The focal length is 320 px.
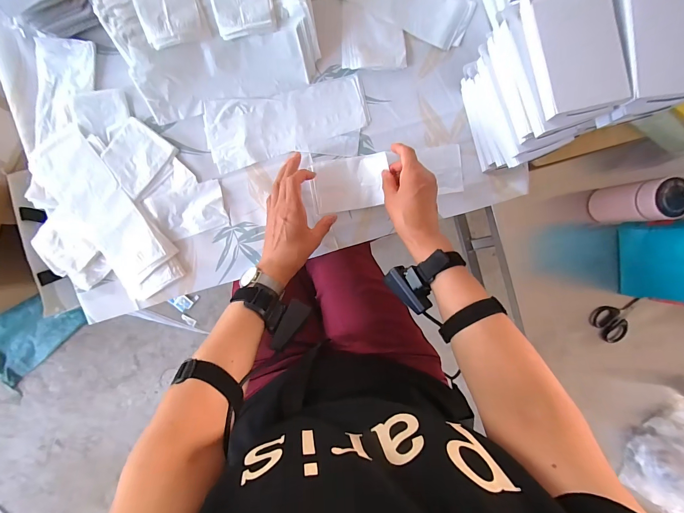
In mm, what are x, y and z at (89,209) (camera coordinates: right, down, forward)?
(-399, -74, 500)

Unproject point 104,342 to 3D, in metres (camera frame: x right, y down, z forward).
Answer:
(-0.796, 0.290, 1.062)

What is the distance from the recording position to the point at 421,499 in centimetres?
22.0

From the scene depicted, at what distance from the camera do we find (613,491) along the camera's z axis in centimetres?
23.7

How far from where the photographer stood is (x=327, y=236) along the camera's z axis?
1.732ft

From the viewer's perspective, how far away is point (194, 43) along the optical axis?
0.453 m

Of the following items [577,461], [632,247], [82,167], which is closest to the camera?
[577,461]

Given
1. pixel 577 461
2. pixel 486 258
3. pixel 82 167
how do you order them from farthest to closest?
1. pixel 486 258
2. pixel 82 167
3. pixel 577 461

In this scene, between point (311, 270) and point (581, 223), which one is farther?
point (581, 223)

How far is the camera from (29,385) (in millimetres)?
1058

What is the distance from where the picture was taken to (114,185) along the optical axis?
500 mm

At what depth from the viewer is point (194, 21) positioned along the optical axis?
1.448 ft

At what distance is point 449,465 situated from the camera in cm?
24.3

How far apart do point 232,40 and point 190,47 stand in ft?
0.197

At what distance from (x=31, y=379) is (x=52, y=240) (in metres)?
0.920

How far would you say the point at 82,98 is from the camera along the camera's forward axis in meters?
0.493

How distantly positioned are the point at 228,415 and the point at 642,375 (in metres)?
0.787

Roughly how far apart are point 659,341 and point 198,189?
90.9 cm

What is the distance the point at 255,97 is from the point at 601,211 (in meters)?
0.643

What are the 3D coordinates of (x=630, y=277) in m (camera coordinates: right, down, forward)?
(0.532, 0.039, 0.585)

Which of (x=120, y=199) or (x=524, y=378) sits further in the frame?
(x=120, y=199)

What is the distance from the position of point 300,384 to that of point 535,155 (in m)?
0.448

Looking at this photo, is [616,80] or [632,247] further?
[632,247]
